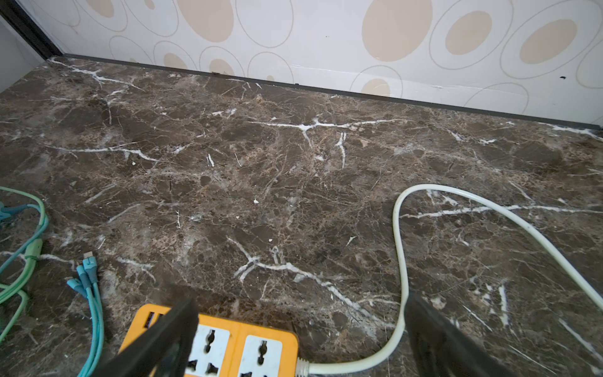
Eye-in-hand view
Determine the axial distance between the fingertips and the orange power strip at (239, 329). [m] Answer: 0.059 m
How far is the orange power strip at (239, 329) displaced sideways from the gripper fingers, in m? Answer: left: 0.056 m
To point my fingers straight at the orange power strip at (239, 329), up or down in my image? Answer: down
